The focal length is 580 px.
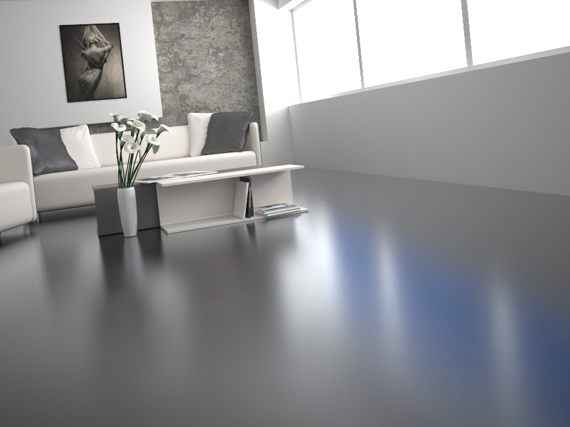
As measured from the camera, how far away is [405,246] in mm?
2710

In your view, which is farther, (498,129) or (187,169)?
(187,169)

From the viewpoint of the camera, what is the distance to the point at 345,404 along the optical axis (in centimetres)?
132

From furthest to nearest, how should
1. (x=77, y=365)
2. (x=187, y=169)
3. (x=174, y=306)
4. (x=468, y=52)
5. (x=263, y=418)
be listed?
(x=187, y=169), (x=468, y=52), (x=174, y=306), (x=77, y=365), (x=263, y=418)

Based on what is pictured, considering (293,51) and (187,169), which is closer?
(187,169)

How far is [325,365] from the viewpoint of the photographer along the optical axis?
1523 mm

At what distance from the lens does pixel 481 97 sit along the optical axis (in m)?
4.18

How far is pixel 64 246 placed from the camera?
3.65 m

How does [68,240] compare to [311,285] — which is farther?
[68,240]

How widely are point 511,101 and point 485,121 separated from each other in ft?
1.03

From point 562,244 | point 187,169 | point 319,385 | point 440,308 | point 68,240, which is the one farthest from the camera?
point 187,169

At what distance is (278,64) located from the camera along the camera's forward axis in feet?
26.7

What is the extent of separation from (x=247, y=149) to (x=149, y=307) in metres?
3.96

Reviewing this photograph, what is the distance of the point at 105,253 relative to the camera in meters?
3.28

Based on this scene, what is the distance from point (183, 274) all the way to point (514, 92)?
259cm

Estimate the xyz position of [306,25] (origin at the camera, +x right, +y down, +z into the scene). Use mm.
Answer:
(310, -2750, 8210)

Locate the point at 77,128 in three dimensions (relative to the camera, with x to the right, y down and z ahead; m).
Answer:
(-2.08, -0.85, 5.74)

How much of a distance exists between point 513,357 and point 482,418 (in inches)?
12.1

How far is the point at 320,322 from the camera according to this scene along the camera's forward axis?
183 cm

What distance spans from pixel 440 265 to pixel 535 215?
3.47 feet

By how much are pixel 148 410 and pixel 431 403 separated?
0.63 meters

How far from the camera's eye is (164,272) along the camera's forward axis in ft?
8.78

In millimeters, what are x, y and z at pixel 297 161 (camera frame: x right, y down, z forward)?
(178, -744, 8230)
